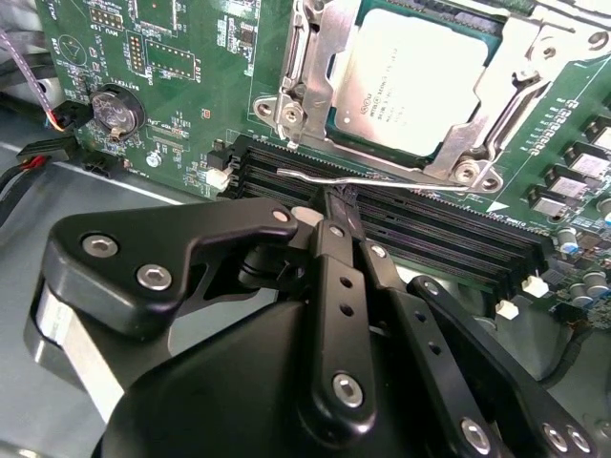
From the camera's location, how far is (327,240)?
0.114 meters

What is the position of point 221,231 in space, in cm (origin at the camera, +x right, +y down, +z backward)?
(-2.1, 0.1, -9.4)

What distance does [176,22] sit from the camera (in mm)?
136

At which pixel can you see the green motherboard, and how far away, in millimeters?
[191, 56], 144 millimeters

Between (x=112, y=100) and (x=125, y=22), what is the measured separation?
34 mm

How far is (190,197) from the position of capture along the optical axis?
19.9 centimetres

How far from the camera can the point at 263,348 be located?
2.91 inches

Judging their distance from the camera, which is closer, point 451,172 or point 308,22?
point 308,22

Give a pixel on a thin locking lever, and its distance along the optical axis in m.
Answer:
(382, 182), 0.155 m

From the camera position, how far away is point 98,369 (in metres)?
0.065

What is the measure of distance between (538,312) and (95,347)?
0.206m

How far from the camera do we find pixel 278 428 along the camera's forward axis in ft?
0.197

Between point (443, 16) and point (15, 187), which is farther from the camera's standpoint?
point (15, 187)

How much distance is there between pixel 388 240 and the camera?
18.3 centimetres

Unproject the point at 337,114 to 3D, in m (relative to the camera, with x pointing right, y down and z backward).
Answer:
(0.012, -0.040, -0.136)

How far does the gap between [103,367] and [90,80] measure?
146 millimetres

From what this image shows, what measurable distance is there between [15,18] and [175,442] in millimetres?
208

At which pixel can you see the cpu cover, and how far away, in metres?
(321, 56), 0.124 metres

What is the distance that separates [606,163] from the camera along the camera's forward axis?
4.92 inches

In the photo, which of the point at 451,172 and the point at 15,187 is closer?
the point at 451,172
